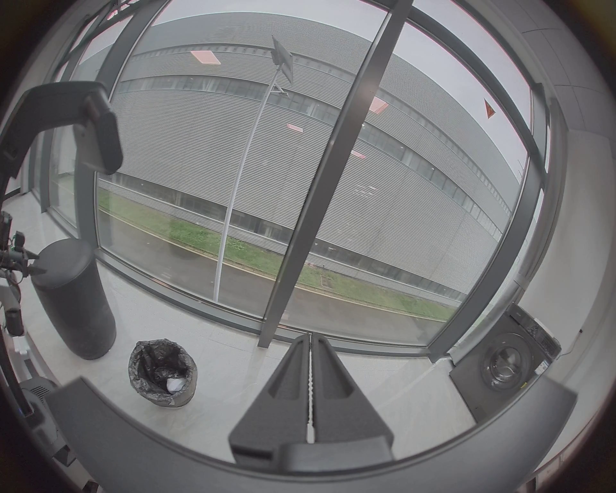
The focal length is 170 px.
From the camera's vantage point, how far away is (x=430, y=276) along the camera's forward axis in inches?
35.47

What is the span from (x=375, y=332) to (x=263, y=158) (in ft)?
4.209

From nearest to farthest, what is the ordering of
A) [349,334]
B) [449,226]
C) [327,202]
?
1. [327,202]
2. [449,226]
3. [349,334]

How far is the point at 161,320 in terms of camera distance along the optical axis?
68.5 cm

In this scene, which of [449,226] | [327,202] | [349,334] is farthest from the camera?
[349,334]

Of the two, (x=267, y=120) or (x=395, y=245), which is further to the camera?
(x=395, y=245)

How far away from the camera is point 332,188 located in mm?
538

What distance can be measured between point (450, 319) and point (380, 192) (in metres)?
1.373

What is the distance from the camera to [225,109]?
1.780 feet

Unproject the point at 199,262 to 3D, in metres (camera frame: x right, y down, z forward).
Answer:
(-0.588, 0.081, 0.825)

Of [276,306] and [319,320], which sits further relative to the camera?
[319,320]

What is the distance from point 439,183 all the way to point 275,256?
0.911 meters

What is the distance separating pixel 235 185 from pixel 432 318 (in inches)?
63.50

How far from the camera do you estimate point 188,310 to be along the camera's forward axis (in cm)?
82.9

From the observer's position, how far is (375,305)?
0.964 metres

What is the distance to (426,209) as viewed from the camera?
724 millimetres

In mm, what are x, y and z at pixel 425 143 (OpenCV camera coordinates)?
(552, -481, 591)

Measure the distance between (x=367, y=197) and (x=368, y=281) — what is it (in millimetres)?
450

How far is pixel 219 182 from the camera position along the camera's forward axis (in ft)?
2.215

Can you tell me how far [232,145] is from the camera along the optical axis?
0.615 metres

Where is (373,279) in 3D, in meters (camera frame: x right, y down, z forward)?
(0.369, 0.172, 0.879)

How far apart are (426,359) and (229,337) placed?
5.491 feet

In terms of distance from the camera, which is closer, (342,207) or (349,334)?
(342,207)
